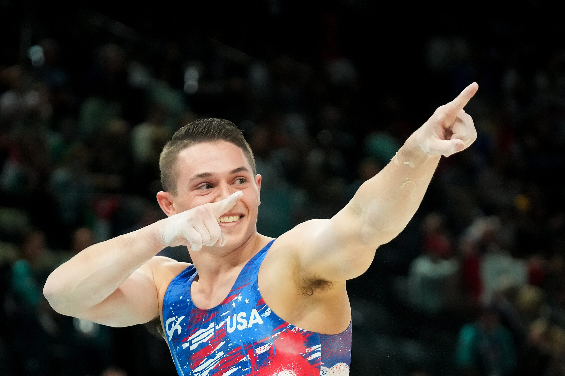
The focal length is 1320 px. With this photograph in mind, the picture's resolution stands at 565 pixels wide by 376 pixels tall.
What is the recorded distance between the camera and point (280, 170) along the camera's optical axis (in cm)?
1509

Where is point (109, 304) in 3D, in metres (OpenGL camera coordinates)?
(-0.75, -0.51, -5.73)

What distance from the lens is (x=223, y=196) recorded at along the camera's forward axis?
5469mm

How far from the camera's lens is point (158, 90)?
17000 millimetres

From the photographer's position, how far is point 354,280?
11.7 m

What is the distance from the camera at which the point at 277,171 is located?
49.0 ft

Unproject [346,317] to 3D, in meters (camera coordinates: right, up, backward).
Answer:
(0.26, -0.53, -5.40)

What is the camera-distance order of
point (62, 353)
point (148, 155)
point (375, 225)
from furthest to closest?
point (148, 155) → point (62, 353) → point (375, 225)

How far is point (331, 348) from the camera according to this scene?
5.28 metres

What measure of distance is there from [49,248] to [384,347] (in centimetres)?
369

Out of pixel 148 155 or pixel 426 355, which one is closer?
pixel 426 355

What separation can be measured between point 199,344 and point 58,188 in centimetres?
878

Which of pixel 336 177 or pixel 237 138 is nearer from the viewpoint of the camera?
pixel 237 138

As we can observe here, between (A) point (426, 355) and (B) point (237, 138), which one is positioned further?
(A) point (426, 355)

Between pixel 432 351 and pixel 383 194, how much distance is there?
27.6 feet

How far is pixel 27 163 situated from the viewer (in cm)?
1431

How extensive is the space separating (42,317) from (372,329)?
3035 millimetres

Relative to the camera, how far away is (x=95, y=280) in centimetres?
514

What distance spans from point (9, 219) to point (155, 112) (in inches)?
105

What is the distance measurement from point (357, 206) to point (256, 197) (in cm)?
147

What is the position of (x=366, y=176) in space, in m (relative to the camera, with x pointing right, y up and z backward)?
(0.96, 0.13, -15.05)

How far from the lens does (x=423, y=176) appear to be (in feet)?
13.4

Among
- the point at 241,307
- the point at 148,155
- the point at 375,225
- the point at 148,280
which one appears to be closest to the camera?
the point at 375,225
